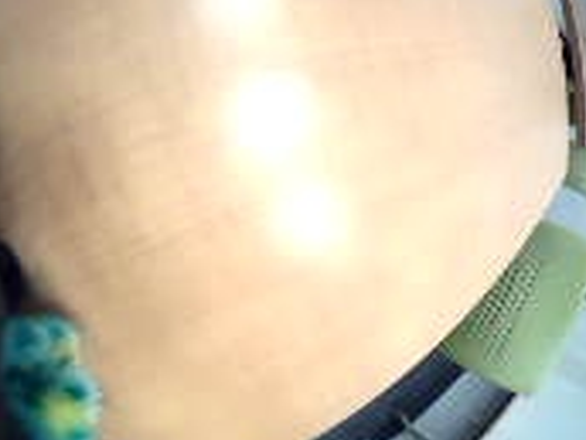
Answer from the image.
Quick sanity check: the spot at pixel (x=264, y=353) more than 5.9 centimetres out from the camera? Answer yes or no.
yes
